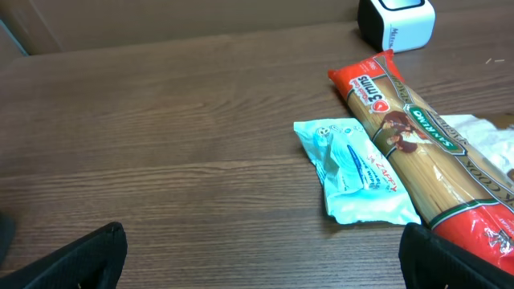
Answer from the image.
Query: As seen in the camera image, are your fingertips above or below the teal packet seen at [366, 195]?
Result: The fingertips appear below the teal packet seen at [366, 195] in the camera image.
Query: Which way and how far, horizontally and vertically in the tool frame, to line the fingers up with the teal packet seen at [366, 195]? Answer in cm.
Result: Aligning the claw with the teal packet seen at [366, 195] in the end effector's frame takes 10 centimeters to the right and 7 centimeters down.
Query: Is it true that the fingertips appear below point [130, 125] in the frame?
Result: Yes.
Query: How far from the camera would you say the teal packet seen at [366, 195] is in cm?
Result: In camera coordinates, the teal packet seen at [366, 195] has a depth of 23 centimeters.
